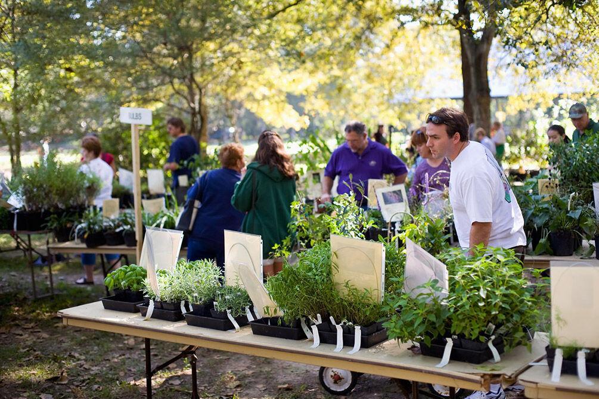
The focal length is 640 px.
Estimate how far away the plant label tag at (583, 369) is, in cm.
194.1
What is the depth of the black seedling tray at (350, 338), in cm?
242.8
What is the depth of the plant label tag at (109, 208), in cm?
553.9
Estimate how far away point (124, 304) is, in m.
3.16
